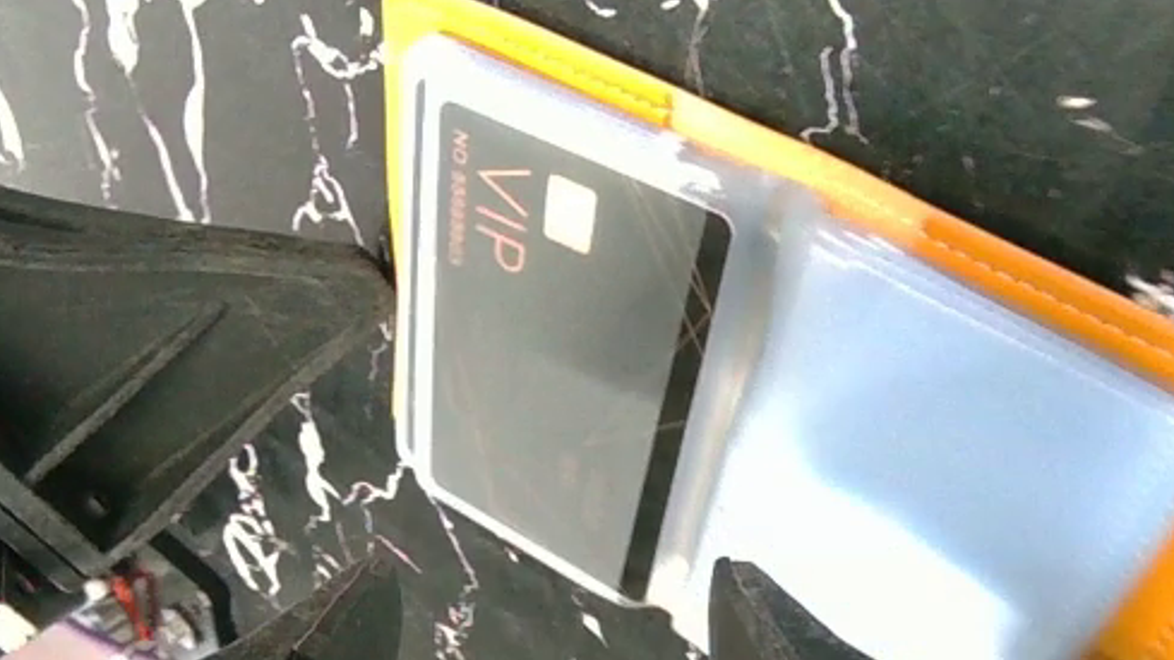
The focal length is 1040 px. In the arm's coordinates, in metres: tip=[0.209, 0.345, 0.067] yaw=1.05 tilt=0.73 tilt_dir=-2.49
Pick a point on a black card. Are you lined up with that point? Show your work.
Black card: at (574, 250)
Spot straight below the gripper: (704, 459)
Gap right in the picture ~ -0.025 m
Gap up in the picture ~ 0.032 m
Picture right, in the arm's axes = (cos(yaw), sin(yaw)) = (cos(1.05), sin(1.05)) = (0.498, 0.867)
Picture up, in the arm's axes = (-sin(yaw), cos(yaw)) = (-0.867, 0.498)
Move = gap right * picture right + gap up * picture up = -0.025 * (0.498, 0.867) + 0.032 * (-0.867, 0.498) = (-0.040, -0.006) m
New position = tip + move = (0.209, 0.345) + (-0.040, -0.006) = (0.169, 0.339) m
Length of the move = sqrt((-0.040)**2 + (-0.006)**2) = 0.040 m
Lined up (within 0.02 m)? 0.040 >= 0.02, so no
